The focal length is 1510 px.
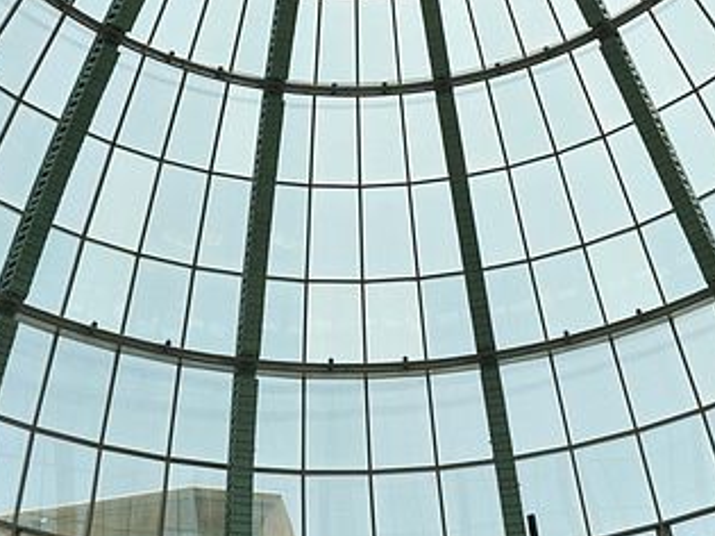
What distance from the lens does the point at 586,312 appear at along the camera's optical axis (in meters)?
28.3

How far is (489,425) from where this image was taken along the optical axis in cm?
2804

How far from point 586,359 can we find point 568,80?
5.22m

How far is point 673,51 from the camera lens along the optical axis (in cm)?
2710

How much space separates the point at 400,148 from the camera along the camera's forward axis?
28647mm

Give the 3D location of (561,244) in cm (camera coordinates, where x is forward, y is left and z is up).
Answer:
(2845, -386, 46)

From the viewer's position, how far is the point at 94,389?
89.6 ft

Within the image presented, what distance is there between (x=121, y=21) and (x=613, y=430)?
11.5 meters

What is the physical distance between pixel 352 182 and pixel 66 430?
7015 millimetres

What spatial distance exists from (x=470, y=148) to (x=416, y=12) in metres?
2.75

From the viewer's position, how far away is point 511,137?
2829cm

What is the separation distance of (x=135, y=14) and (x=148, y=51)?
50.0 inches

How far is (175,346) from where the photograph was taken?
28013 mm

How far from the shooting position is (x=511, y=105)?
28.1 meters

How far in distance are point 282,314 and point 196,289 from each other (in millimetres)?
1722

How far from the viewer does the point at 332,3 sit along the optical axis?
27.8 meters

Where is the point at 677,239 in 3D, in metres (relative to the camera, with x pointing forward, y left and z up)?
(27.75, -5.90, 0.53)

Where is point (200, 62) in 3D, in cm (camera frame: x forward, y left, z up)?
(2747, 285, 375)
